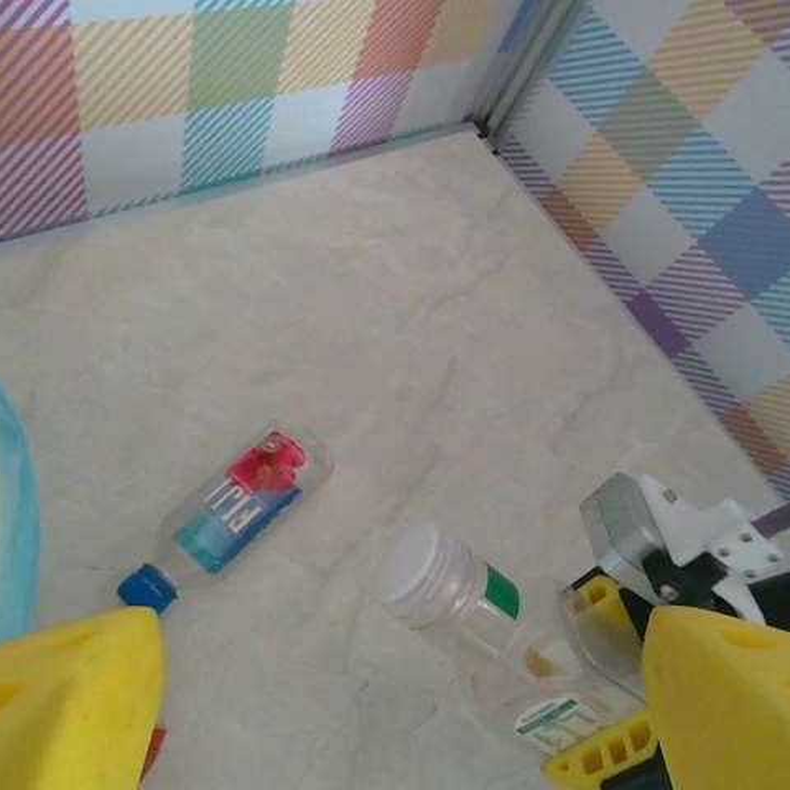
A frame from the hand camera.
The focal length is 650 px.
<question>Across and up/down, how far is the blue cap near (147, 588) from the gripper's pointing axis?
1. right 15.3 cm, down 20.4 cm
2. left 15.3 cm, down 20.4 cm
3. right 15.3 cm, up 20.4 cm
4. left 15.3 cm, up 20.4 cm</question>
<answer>2. left 15.3 cm, down 20.4 cm</answer>
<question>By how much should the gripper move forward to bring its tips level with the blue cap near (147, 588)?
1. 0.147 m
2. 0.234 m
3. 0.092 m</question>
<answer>2. 0.234 m</answer>
